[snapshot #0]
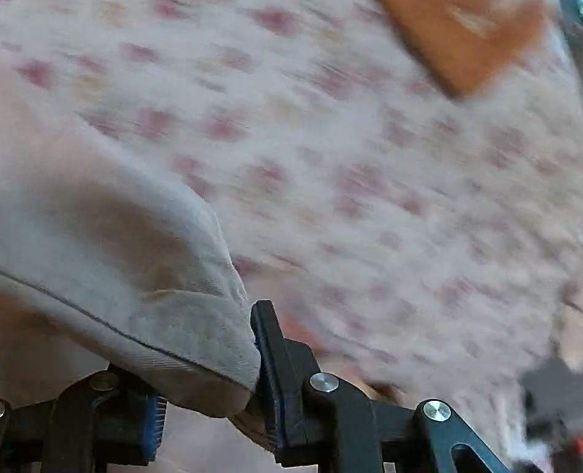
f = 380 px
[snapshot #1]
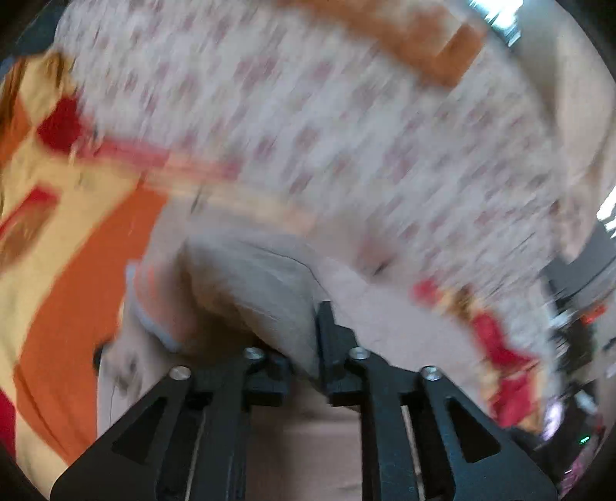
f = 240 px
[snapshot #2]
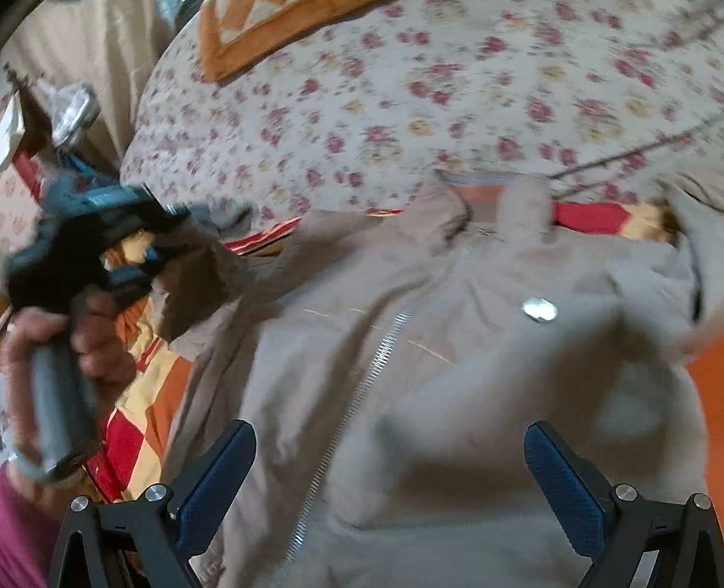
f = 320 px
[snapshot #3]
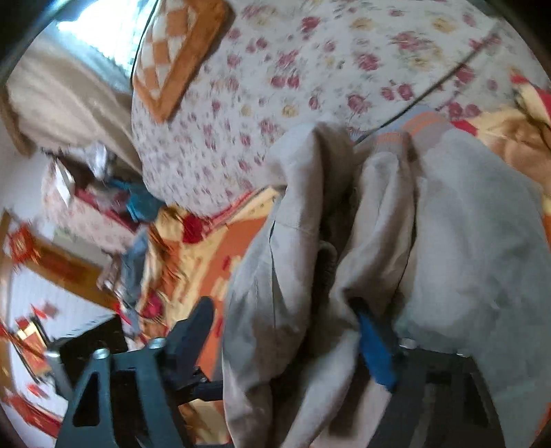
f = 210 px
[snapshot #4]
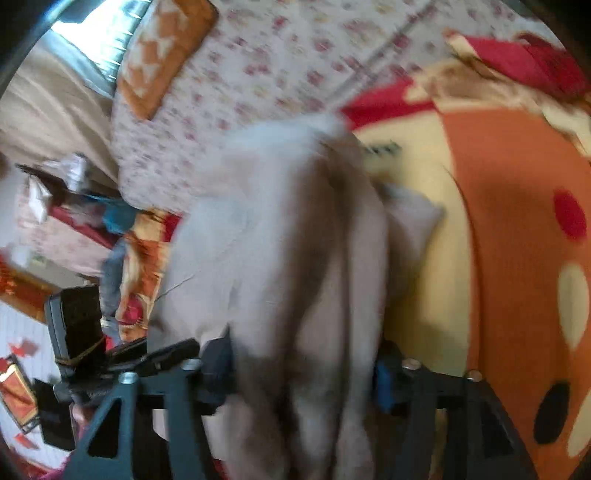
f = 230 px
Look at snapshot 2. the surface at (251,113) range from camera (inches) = 17.8
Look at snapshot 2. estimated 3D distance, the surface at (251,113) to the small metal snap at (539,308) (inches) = 20.6
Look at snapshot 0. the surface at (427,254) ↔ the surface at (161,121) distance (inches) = 13.2
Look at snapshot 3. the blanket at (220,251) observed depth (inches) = 18.4
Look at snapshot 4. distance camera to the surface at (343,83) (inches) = 10.1
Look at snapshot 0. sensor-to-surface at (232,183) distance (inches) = 12.4
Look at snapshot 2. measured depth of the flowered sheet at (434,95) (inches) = 12.5
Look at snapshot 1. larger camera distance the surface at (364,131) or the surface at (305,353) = surface at (364,131)
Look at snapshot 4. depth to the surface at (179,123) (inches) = 17.3
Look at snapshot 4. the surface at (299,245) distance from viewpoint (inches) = 3.7
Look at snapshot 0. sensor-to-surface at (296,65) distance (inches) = 12.0
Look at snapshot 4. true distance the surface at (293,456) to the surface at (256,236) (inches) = 4.1
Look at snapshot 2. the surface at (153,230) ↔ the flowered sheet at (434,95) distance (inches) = 12.6
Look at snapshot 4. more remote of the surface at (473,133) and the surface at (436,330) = surface at (473,133)
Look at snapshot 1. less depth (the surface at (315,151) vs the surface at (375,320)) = surface at (375,320)
